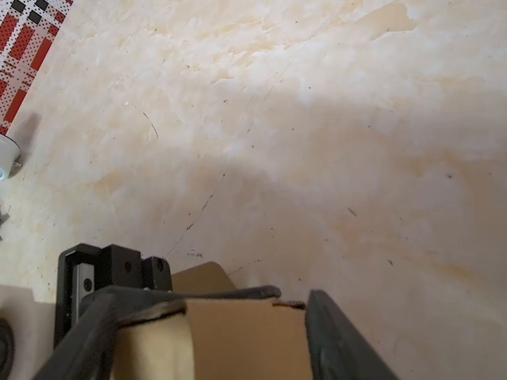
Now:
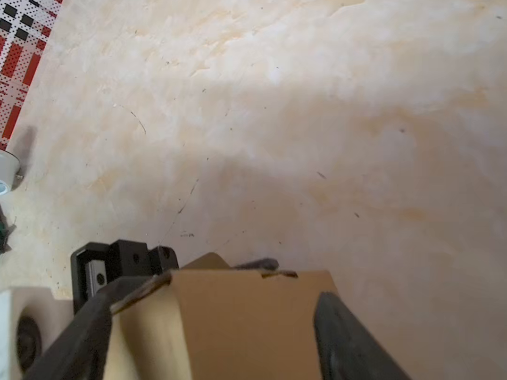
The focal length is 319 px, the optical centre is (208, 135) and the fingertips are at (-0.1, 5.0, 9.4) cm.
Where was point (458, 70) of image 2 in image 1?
out of view
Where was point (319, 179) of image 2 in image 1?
[350, 216]
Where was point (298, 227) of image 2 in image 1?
[321, 265]
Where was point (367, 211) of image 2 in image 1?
[402, 260]
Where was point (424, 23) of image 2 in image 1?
[481, 61]
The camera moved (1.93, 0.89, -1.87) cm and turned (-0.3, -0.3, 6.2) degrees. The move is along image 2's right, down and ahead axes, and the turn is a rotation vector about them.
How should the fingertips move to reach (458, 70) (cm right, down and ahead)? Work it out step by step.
In image 1: out of view, so can't triangulate
Depth by eye ≈ 19.5 cm
Right of the camera ≈ 15.3 cm
Down from the camera ≈ -3.8 cm
From the fingertips = (right, down, depth) - fingertips = (15.3, -3.8, 19.5) - (-0.1, 5.0, 9.4) = (15.4, -8.8, 10.1) cm
Would closing now pinch that exact spot? no
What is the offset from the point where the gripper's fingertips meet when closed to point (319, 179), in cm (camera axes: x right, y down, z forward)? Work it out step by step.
In image 1: (350, 216)
Lens distortion: small
Without the rotation = (350, 216) rotated by (0.3, 0.3, -6.2) degrees = (360, 199)
Parallax in x = 360 - 319 = 41 px
Pixels from centre = 360 - 208 = 152 px
Depth = (focal length · move right - pixels from centre · move ahead) / parallax = (319 · 1.93 - 152 · (-1.87)) / 41 = (615.67 - (-284.24)) / 41 = 899.91 / 41 = 21.9 cm
Right of the camera = (x - centre x) · depth / focal length = (319 - 208) · 21.9 / 319 = 7.6 cm
Down from the camera = (y - centre y) · depth / focal length = (179 - 135) · 21.9 / 319 = 3.0 cm
From the fingertips = (right, down, depth) - fingertips = (7.6, 3.0, 21.9) - (-0.1, 5.0, 9.4) = (7.7, -2.0, 12.5) cm
Would closing now pinch that exact spot? no
